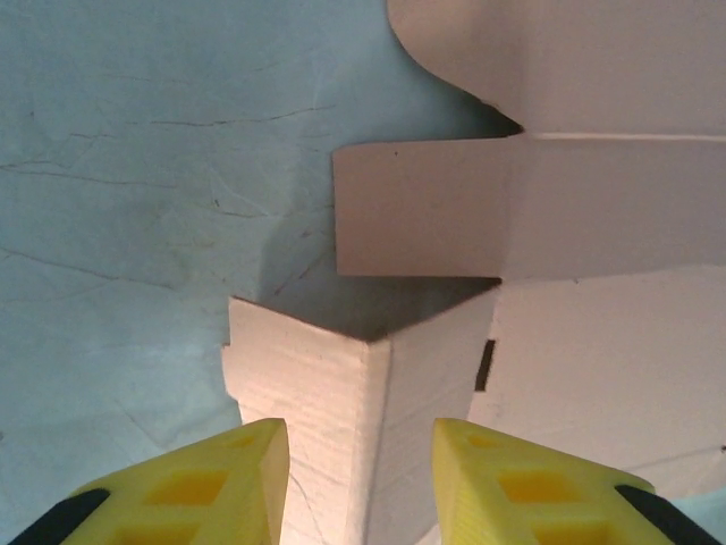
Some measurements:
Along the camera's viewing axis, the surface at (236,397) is 13 centimetres out.
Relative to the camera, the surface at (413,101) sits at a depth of 12 centimetres.
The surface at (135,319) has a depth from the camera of 12 centimetres.
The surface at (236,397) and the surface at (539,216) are 10 centimetres apart.
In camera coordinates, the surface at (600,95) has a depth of 11 centimetres.
